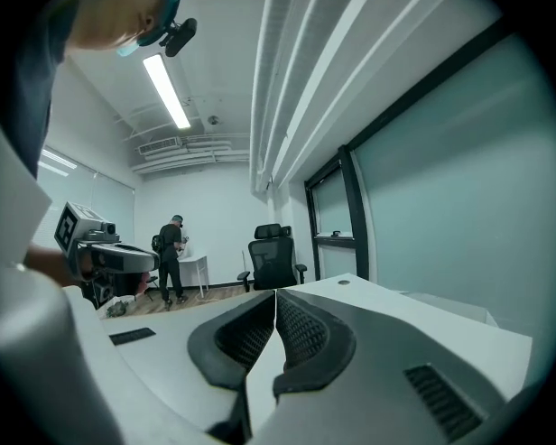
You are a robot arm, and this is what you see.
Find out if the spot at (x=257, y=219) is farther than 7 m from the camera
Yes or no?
No

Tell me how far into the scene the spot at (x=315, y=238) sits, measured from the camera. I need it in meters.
Around 1.971 m

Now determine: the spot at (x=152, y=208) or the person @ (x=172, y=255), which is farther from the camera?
The spot at (x=152, y=208)

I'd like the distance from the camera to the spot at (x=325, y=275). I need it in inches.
Around 75.4 in

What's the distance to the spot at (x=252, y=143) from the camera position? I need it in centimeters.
Around 131.2 cm

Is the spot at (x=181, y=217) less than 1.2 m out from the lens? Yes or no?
No

